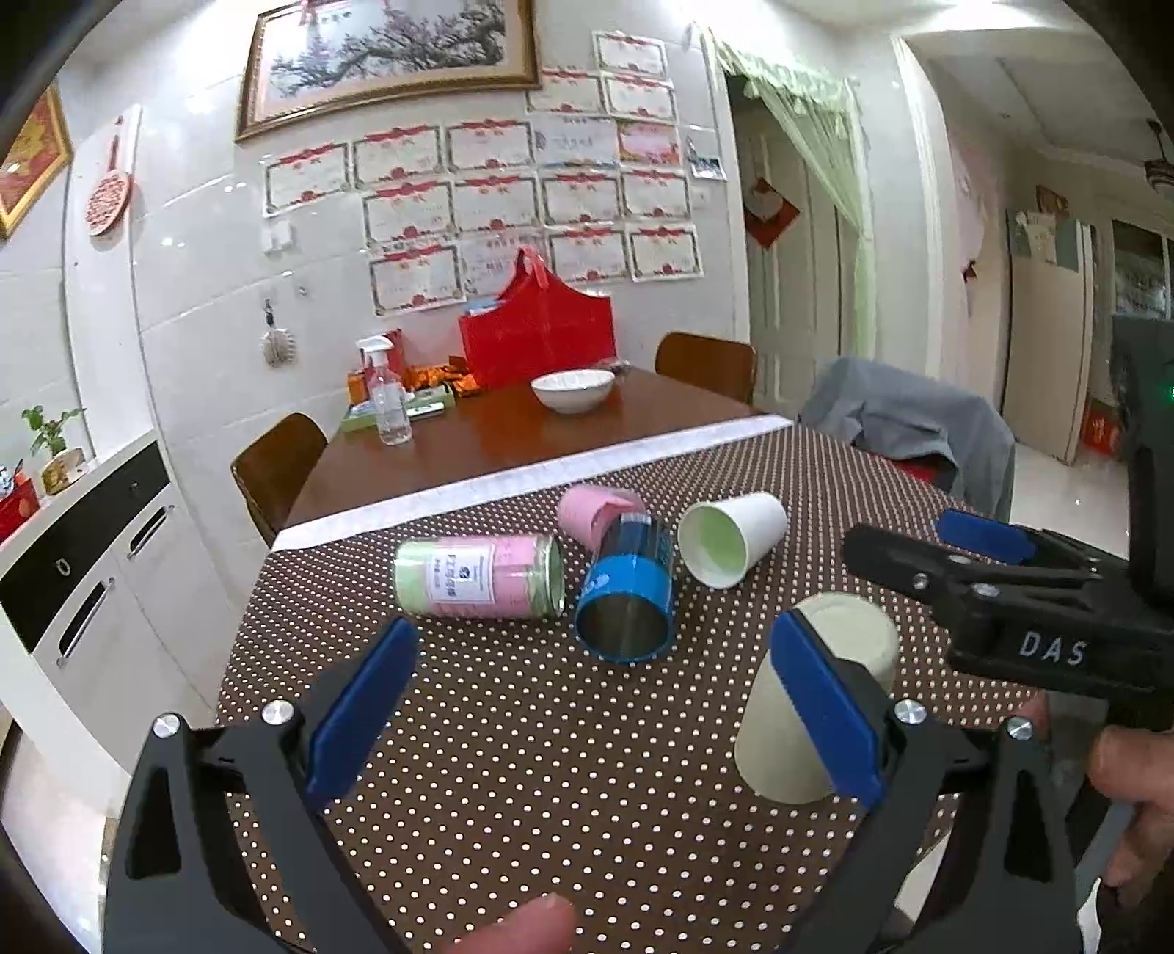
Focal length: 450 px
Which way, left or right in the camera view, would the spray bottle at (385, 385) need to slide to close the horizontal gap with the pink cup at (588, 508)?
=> right
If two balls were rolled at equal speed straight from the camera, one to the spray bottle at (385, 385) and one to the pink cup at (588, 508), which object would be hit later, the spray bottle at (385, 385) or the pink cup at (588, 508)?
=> the spray bottle
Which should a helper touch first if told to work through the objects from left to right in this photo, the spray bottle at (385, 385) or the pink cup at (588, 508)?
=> the spray bottle
